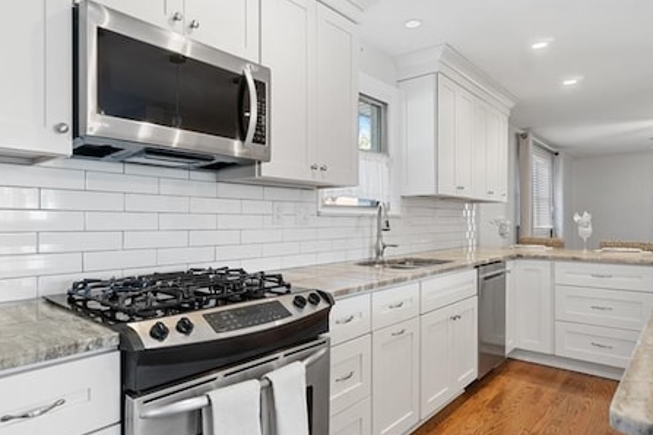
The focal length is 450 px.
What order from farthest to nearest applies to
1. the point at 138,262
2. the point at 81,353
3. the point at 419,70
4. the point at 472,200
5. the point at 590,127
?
the point at 590,127 > the point at 472,200 > the point at 419,70 > the point at 138,262 > the point at 81,353

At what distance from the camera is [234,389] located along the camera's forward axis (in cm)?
124

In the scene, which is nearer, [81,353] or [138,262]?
[81,353]

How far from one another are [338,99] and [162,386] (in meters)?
1.70

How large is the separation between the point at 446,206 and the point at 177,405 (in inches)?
142

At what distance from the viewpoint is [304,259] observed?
2.63 m

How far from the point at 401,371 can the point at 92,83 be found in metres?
1.91

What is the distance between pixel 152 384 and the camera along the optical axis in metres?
1.11

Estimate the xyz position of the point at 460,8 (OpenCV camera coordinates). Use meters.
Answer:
(0.80, -1.26, 2.75)

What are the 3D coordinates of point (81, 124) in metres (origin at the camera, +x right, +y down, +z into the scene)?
(-0.73, -0.28, 1.29)

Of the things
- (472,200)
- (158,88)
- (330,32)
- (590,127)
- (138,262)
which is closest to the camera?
(158,88)

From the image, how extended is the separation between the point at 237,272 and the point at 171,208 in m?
0.40

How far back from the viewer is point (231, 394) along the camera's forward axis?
123cm

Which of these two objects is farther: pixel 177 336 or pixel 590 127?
pixel 590 127

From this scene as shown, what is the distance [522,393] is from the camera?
3256 mm

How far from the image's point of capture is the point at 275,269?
7.95 ft

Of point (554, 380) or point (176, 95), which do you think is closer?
point (176, 95)

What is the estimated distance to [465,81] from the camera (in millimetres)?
3828

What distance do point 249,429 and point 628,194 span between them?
9178 millimetres

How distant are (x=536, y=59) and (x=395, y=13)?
146 cm

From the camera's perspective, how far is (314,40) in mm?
2221

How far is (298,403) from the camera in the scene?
1.44 m

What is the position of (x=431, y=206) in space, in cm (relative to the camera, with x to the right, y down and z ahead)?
(93, -10, 408)
